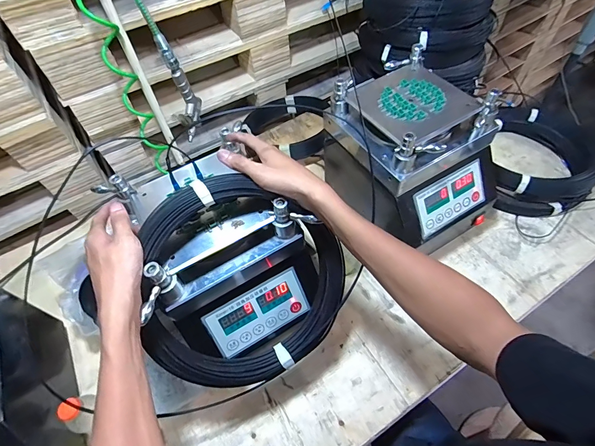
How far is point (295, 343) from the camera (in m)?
0.447
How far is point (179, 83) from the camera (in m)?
0.597
